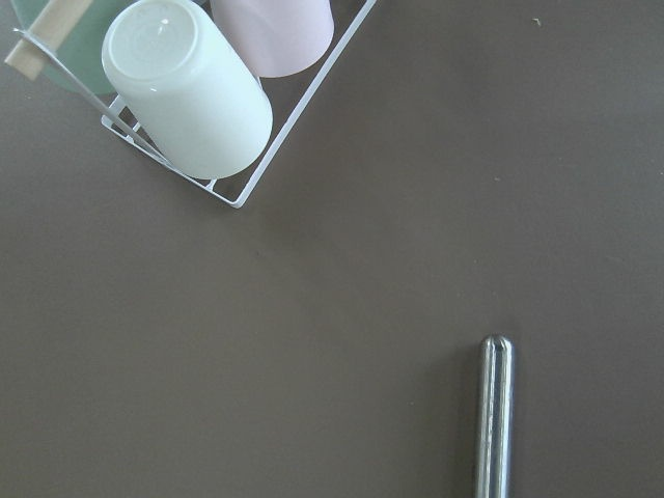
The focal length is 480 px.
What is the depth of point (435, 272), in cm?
36.7
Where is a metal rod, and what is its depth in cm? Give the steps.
Pixel: (496, 374)
Opposite edges: (479, 416), (512, 417)
Span in the image = √((512 − 479)² + (417 − 416)²) = 33 px
Physical span ≈ 2.2 cm
Depth = focal length × physical span ÷ span in the image = 480 × 2.2 ÷ 33 = 32.0 cm
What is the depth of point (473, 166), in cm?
37.8
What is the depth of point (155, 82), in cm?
22.4
